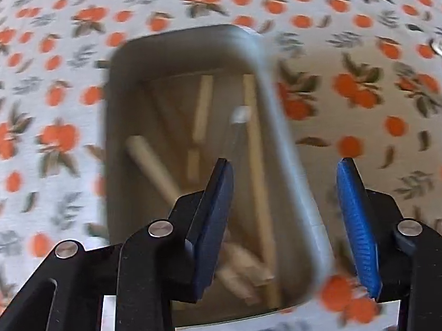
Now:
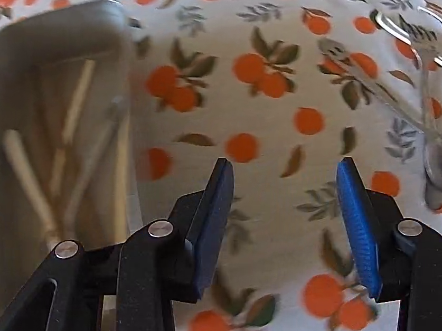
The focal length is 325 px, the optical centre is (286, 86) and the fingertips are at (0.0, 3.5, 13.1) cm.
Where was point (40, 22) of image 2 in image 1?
[163, 40]
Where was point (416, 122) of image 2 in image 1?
out of view
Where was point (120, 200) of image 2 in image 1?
[257, 190]
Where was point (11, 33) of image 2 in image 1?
[132, 48]
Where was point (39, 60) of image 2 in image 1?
[152, 74]
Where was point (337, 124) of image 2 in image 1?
[415, 128]
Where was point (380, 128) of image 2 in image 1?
out of view
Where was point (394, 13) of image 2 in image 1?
out of view
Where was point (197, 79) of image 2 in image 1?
[306, 94]
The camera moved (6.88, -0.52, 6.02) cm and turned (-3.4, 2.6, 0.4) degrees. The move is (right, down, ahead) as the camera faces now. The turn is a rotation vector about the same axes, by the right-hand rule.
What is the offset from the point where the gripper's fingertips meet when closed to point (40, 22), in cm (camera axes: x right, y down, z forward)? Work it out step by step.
Same point in image 1: (163, 40)
Lens distortion: too large to triangulate
Depth: about 18.4 cm
Right of the camera: about -18.0 cm
Down from the camera: about -4.6 cm
From the fingertips = (right, down, depth) - fingertips = (-18.0, -4.6, 18.4) - (0.0, 3.5, 13.1) = (-18.0, -8.1, 5.3) cm
Between the fingers? no
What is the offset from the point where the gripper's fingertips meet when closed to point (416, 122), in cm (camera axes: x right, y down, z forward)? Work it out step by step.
Same point in image 1: out of view, so can't triangulate
Depth: about 22.3 cm
Right of the camera: about 9.5 cm
Down from the camera: about 2.7 cm
From the fingertips = (right, down, depth) - fingertips = (9.5, 2.7, 22.3) - (0.0, 3.5, 13.1) = (9.5, -0.8, 9.2) cm
Between the fingers? no
